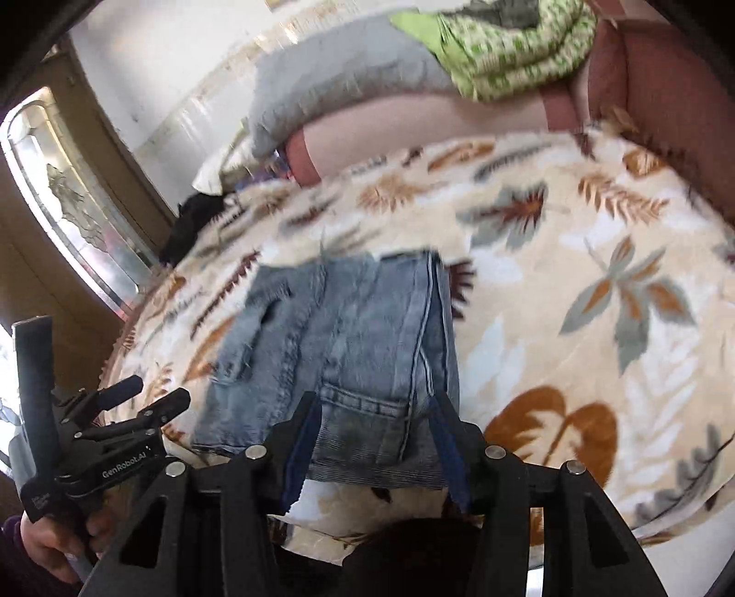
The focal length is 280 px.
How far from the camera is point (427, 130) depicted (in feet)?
1.813

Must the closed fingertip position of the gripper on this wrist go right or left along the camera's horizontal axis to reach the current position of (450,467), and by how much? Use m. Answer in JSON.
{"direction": "right", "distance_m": 0.025}

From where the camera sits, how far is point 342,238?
41.0 centimetres

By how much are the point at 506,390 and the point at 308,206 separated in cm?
55.1

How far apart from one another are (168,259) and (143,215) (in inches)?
22.86

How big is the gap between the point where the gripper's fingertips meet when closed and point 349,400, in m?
0.058

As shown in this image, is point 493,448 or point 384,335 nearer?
point 493,448

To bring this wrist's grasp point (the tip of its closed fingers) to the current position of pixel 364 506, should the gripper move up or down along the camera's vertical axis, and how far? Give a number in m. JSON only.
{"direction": "down", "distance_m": 0.101}

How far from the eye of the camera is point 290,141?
26.24 inches

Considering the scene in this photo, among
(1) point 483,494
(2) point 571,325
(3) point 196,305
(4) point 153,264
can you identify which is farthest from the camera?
(4) point 153,264

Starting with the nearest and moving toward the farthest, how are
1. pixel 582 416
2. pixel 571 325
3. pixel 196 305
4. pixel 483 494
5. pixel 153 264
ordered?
pixel 483 494 → pixel 582 416 → pixel 571 325 → pixel 196 305 → pixel 153 264

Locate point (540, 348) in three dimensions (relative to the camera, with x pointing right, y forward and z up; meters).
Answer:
(0.126, 0.186, -0.018)

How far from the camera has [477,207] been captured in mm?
337

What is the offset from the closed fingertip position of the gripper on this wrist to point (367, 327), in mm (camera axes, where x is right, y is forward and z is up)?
(-5, 79, 34)

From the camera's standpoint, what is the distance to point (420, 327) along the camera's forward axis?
0.197 m

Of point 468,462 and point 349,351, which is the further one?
point 349,351

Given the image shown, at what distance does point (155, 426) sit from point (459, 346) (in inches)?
9.23

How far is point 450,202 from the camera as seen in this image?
0.367m

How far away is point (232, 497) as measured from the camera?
0.056 meters

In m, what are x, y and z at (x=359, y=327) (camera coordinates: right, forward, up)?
(-0.010, 0.211, -0.002)

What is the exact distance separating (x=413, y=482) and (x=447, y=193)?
386 mm

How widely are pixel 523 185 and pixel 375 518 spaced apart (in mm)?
439

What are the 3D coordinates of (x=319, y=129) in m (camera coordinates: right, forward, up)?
(-0.142, 0.617, 0.524)

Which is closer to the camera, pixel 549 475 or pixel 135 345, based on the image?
pixel 549 475

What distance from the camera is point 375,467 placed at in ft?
0.536

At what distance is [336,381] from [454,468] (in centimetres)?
12.5

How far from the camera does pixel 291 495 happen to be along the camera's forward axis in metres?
0.068
